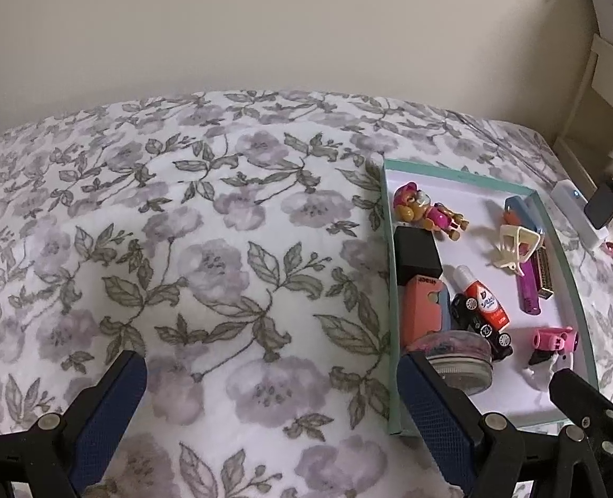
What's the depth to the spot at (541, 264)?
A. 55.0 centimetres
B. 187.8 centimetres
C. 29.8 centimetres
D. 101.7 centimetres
C
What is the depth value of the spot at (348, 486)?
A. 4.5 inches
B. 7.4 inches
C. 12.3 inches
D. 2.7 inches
B
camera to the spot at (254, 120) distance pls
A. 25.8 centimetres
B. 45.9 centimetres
B
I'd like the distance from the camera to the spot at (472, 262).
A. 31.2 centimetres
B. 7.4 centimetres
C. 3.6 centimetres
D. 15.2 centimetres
A
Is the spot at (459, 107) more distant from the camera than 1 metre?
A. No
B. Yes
A
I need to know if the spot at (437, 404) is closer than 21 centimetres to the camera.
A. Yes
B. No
A
